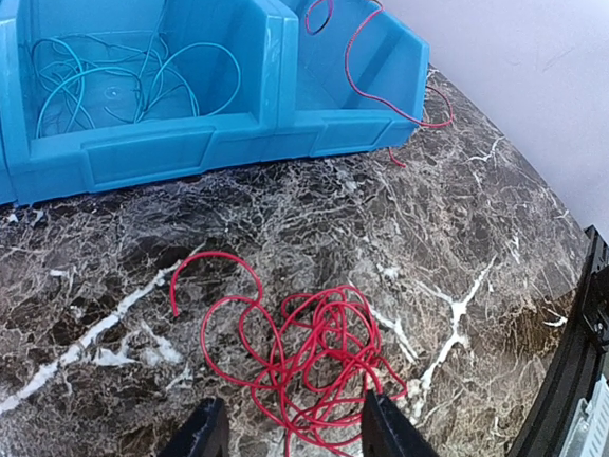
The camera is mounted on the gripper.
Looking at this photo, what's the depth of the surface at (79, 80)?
About 0.234 meters from the camera.
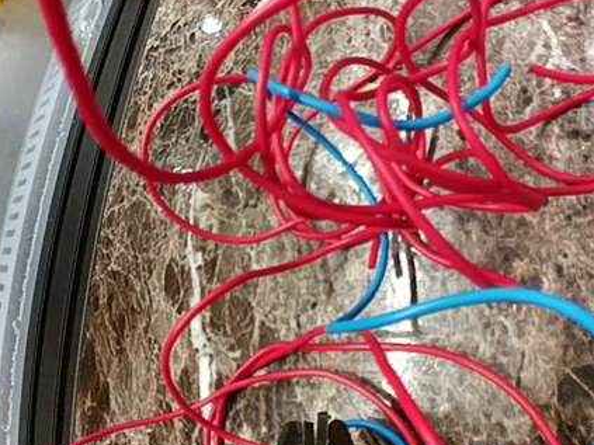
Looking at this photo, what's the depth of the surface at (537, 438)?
About 0.082 meters from the camera.
